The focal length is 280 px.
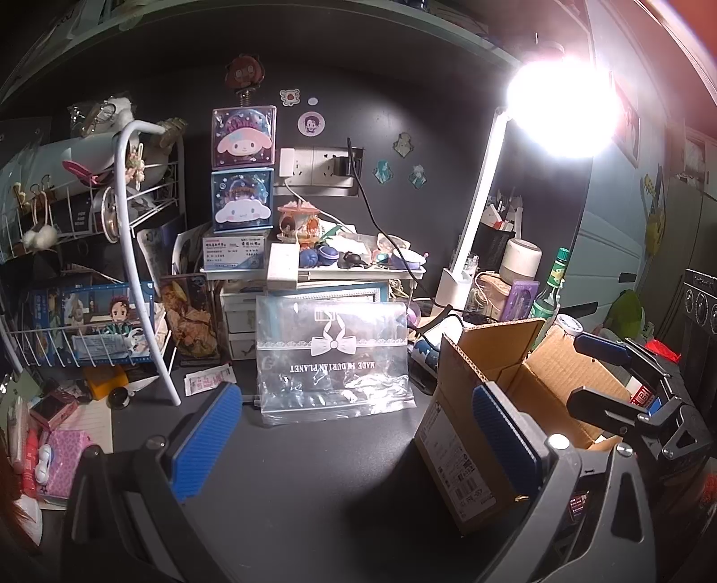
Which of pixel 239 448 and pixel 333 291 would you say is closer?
pixel 239 448

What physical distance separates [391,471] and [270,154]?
43.7cm

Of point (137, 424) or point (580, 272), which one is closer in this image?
point (137, 424)

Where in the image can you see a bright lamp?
(560,108)

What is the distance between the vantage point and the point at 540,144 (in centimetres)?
47.5

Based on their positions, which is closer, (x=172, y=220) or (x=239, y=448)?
(x=239, y=448)

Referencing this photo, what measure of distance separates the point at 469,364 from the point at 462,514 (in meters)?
0.176

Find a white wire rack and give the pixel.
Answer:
(90, 314)

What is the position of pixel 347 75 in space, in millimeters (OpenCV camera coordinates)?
(-20, -427, 386)

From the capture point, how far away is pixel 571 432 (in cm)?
22.1

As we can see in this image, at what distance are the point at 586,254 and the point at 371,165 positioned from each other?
2.616ft

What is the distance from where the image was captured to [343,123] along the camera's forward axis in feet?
1.440

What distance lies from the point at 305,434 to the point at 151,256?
1.144ft

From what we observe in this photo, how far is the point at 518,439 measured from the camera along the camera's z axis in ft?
0.214

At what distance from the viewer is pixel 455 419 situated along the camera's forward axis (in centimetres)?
23.5

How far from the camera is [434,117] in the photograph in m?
0.471

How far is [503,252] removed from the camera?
0.594 m

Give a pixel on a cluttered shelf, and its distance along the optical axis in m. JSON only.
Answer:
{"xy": [341, 265], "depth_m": 0.413}

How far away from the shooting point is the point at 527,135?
499mm

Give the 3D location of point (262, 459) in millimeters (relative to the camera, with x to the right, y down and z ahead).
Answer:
(-114, 189, 278)
